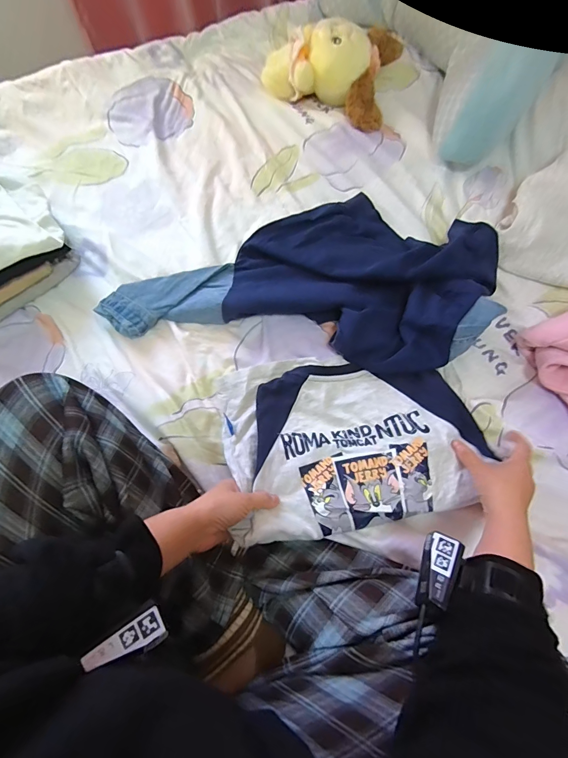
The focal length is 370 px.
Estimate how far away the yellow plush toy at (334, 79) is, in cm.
74.9
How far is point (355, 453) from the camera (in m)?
0.476
